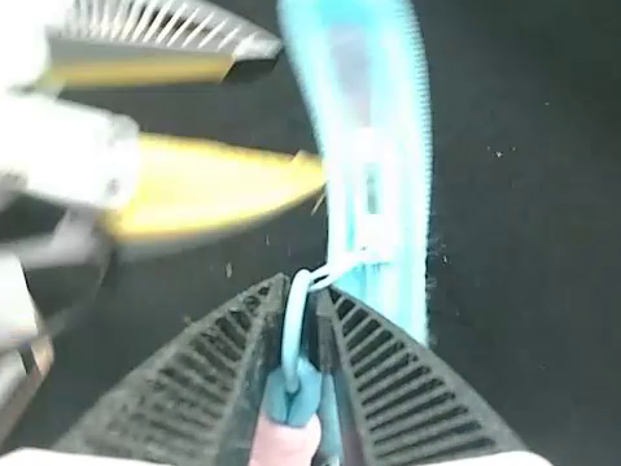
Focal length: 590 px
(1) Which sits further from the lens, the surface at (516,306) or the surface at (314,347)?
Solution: the surface at (516,306)
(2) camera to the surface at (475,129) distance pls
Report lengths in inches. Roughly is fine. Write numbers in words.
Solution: fifteen inches
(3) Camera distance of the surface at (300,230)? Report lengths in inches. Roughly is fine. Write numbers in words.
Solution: fourteen inches
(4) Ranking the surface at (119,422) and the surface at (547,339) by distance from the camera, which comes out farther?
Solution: the surface at (547,339)
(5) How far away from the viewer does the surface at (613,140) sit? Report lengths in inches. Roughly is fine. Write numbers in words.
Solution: fifteen inches
